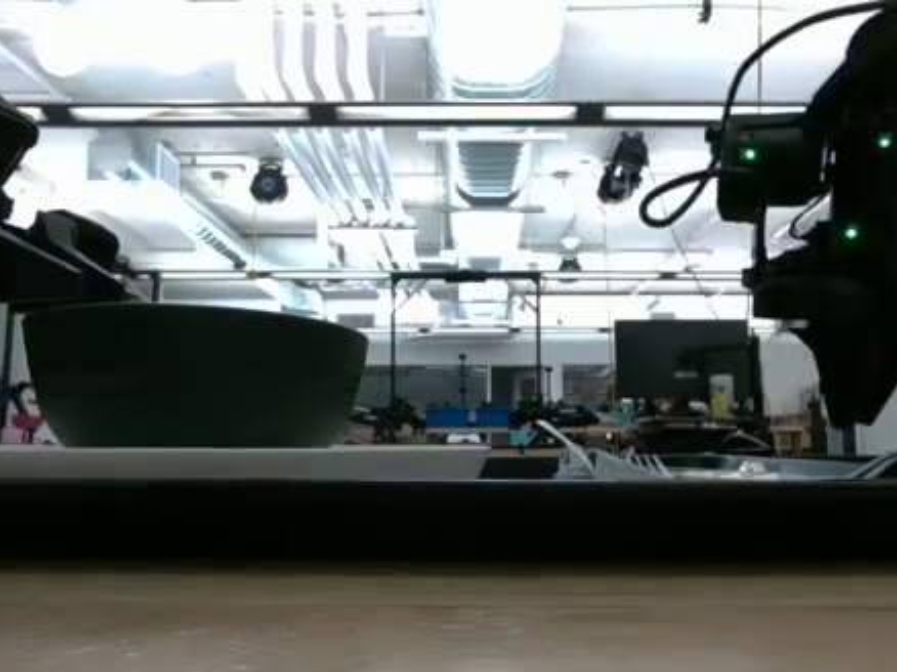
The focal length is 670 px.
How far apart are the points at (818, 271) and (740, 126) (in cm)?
12.3
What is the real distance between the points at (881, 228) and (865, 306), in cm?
6.6
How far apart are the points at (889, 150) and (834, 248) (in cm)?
6.9
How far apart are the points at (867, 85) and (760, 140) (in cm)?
7.0
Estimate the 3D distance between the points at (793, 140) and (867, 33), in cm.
7.7
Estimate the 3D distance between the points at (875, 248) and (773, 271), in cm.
6.5
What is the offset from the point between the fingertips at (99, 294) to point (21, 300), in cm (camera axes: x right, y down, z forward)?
-2.9, 0.5, -1.5
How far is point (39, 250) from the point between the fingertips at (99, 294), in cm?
5.9
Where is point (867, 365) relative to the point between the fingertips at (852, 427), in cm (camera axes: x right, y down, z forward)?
-1.3, -4.4, -4.0
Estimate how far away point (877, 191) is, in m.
0.442
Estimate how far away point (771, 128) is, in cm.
48.8
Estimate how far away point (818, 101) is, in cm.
45.0
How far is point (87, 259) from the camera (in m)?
0.439
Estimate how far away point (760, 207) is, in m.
0.492
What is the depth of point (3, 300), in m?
0.324
